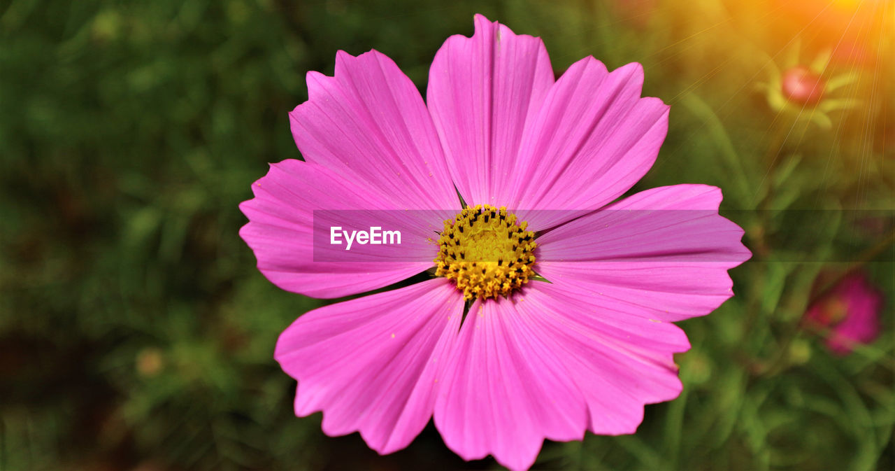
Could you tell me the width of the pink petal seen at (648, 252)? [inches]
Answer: 0.7
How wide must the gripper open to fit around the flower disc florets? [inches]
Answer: 0.6
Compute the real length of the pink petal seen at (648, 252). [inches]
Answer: 1.2
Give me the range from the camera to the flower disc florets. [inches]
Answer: 4.5
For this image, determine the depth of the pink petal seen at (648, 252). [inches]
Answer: 4.2
